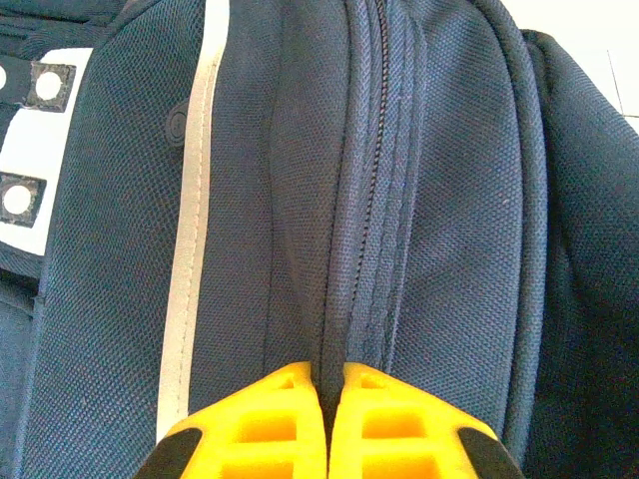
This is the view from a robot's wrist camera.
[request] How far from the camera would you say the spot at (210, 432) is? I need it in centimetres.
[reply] Relative to the camera, the spot at (210, 432) sits at a depth of 6.3 centimetres.
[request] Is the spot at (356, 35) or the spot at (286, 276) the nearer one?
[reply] Depth-wise, of the spot at (356, 35) and the spot at (286, 276), the nearer is the spot at (356, 35).
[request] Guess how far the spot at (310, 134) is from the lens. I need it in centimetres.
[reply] The depth of the spot at (310, 134) is 9.3 centimetres.
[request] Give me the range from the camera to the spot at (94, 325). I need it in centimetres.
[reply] Measured from the camera, the spot at (94, 325) is 12.5 centimetres away.
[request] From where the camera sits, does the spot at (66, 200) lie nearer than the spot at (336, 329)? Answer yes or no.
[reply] no
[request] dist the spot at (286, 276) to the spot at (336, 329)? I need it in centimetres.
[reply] Between the spot at (286, 276) and the spot at (336, 329), the distance is 3.2 centimetres.
